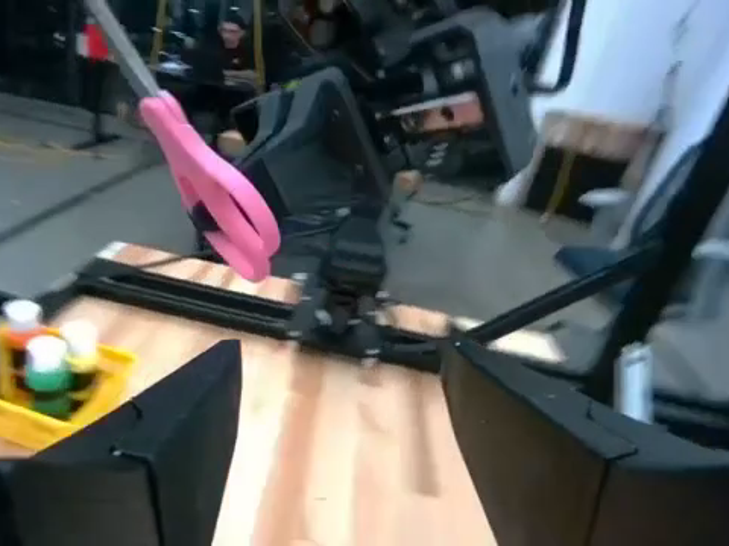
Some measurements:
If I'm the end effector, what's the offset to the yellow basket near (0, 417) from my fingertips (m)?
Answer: left 0.280 / down 0.208 / forward 0.265
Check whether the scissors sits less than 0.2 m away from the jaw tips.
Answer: yes
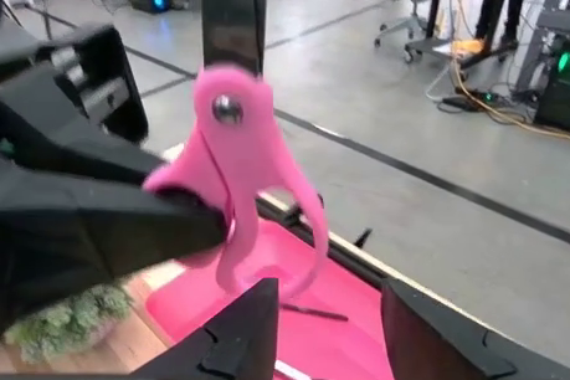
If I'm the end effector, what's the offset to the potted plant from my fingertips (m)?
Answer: left 0.234 / down 0.176 / forward 0.240
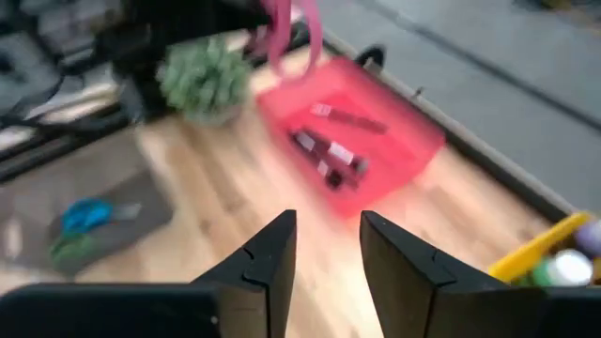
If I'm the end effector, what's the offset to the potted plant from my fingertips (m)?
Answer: left 0.163 / up 0.031 / forward 0.399
